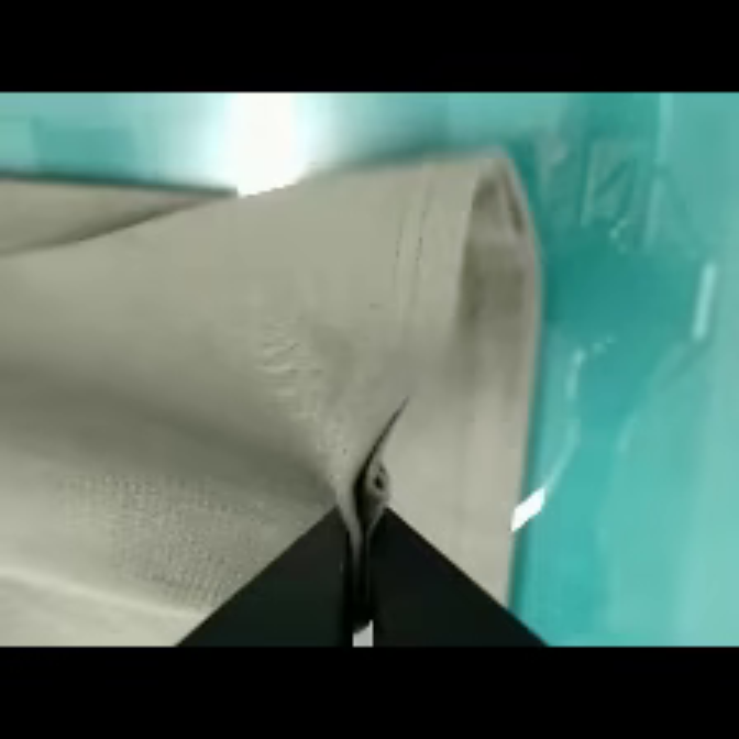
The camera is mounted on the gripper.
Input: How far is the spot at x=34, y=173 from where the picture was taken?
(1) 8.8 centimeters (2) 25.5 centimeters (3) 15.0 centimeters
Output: (2)
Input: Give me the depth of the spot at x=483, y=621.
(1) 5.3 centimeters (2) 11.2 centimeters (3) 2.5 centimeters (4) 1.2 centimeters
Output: (2)
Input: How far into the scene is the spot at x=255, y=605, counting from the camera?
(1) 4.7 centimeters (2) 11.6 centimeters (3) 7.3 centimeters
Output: (2)
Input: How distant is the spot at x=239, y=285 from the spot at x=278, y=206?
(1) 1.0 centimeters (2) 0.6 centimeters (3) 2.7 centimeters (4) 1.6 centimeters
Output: (3)
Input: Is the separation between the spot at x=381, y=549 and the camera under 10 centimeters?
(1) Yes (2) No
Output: (2)
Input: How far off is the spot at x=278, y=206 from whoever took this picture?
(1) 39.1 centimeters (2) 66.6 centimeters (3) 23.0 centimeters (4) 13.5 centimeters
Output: (3)
